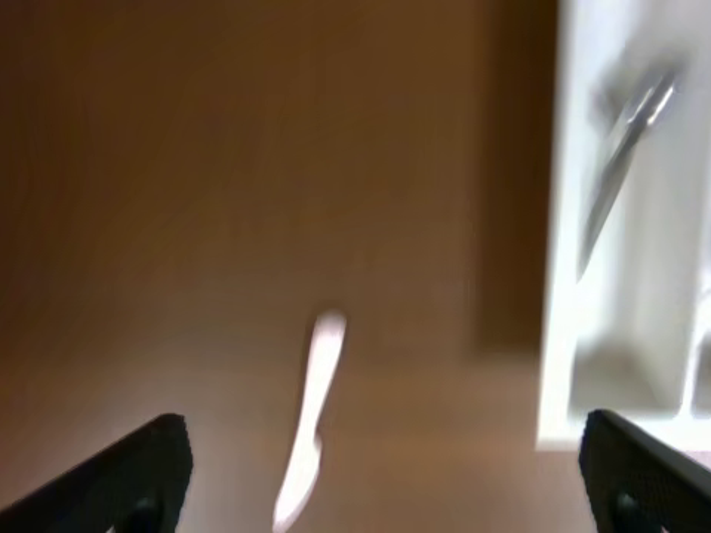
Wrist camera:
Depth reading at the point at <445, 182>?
327 millimetres
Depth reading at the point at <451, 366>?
349 millimetres
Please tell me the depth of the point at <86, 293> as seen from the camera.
363 millimetres
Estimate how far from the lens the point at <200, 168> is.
339 millimetres
